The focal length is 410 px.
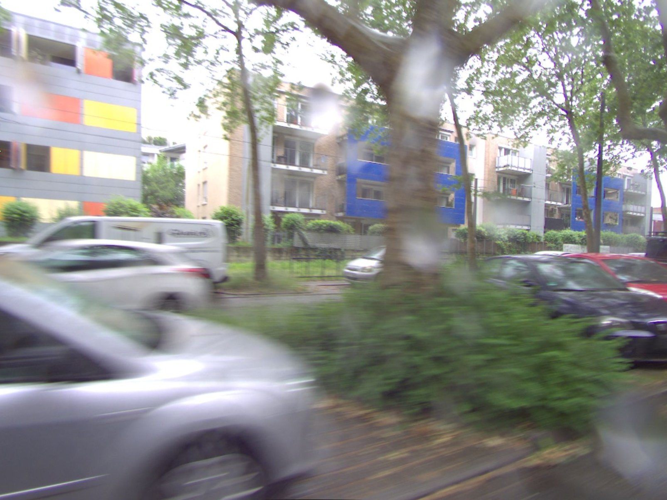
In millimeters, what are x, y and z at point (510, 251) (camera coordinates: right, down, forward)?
(15248, 125, 36080)

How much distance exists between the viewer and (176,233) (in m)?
10.1

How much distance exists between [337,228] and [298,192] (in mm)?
9244

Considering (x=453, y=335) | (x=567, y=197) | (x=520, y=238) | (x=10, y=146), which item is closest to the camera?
(x=453, y=335)

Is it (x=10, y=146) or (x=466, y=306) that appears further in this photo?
(x=10, y=146)

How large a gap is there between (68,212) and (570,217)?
48392mm

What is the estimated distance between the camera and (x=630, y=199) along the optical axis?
190ft

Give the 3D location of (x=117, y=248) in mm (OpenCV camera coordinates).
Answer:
(-5019, -47, 9305)

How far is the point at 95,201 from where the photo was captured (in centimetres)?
2298

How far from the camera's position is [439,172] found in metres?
38.6

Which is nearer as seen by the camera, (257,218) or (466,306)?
(466,306)

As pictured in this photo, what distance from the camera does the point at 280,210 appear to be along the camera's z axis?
91.3 feet

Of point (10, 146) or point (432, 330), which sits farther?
point (10, 146)

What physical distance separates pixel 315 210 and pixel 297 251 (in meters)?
7.00

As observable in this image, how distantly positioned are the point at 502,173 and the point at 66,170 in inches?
1525

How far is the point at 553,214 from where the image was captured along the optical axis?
159ft

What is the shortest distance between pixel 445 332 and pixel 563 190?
56624mm

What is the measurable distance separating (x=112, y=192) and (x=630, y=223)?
63340mm

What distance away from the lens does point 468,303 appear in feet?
14.4

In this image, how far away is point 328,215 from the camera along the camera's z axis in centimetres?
3172

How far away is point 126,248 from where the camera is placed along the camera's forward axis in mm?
9425

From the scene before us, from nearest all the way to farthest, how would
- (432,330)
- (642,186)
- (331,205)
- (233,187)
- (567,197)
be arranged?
(432,330) → (233,187) → (331,205) → (567,197) → (642,186)

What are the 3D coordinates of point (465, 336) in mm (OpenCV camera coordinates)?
(1301, 824, 4119)
